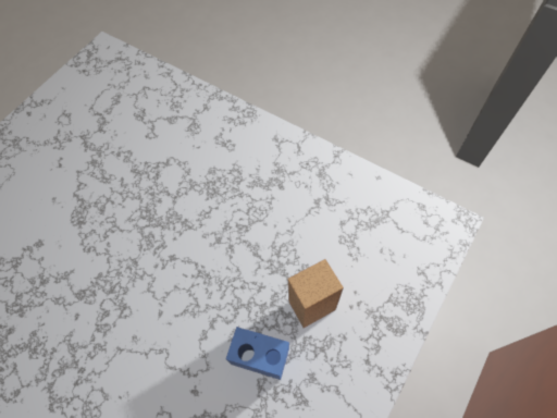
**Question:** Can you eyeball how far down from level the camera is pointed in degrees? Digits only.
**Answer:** 63

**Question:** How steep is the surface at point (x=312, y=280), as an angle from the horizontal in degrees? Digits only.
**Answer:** 0

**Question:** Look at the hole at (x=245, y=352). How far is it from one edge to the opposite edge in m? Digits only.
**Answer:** 0.03

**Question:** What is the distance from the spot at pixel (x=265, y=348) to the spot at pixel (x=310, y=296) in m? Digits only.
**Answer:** 0.12

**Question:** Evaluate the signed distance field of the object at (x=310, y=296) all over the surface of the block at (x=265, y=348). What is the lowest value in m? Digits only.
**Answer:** 0.04

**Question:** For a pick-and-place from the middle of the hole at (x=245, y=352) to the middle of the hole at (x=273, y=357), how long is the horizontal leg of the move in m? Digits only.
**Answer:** 0.04

